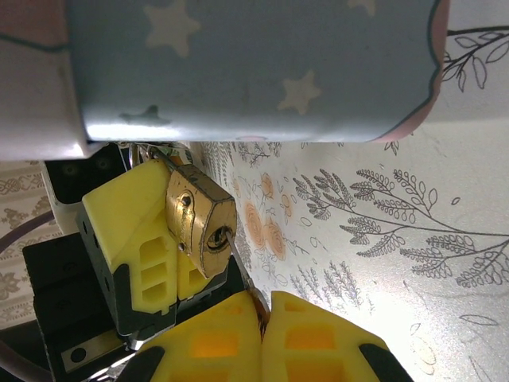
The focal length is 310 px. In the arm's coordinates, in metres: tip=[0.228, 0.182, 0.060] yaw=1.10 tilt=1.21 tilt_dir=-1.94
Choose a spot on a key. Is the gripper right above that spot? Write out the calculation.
Key: at (258, 299)
Spot straight below the gripper: (393, 263)
Offset right in the picture ≈ 0.004 m
Offset up in the picture ≈ 0.010 m (measured in the arm's xy plane; from this camera angle, the point appears below the landing spot)
Picture right, in the arm's axes = (cos(yaw), sin(yaw)) = (cos(1.10), sin(1.10)) = (0.454, 0.891)
Picture up, in the arm's axes = (-sin(yaw), cos(yaw)) = (-0.891, 0.454)
Move = offset right · picture right + offset up · picture up = 0.004 · (0.454, 0.891) + 0.010 · (-0.891, 0.454) = (-0.007, 0.008) m
Target = tip + move = (0.228, 0.182) + (-0.007, 0.008) = (0.221, 0.190) m
Length of the move = √((-0.007)² + 0.008²) = 0.011 m
Lined up (within 0.02 m)? 0.011 < 0.02, so yes
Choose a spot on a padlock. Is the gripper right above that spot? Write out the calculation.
Padlock: at (200, 231)
Spot straight below the gripper: (393, 263)
Offset right in the picture ≈ -0.023 m
Offset up in the picture ≈ 0.016 m
Picture right, in the arm's axes = (cos(yaw), sin(yaw)) = (cos(1.10), sin(1.10)) = (0.454, 0.891)
Picture up, in the arm's axes = (-sin(yaw), cos(yaw)) = (-0.891, 0.454)
Move = offset right · picture right + offset up · picture up = -0.023 · (0.454, 0.891) + 0.016 · (-0.891, 0.454) = (-0.025, -0.013) m
Target = tip + move = (0.228, 0.182) + (-0.025, -0.013) = (0.203, 0.169) m
Length of the move = √((-0.025)² + (-0.013)²) = 0.028 m
Lined up (within 0.02 m)? 0.028 ≥ 0.02, so no
